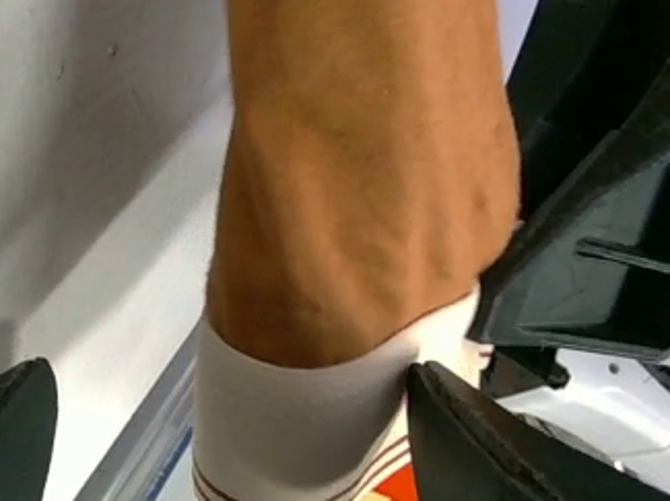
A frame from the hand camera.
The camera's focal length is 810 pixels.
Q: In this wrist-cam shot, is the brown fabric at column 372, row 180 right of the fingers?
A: yes
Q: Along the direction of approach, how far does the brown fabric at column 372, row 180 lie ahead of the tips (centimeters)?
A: 1.1 centimeters
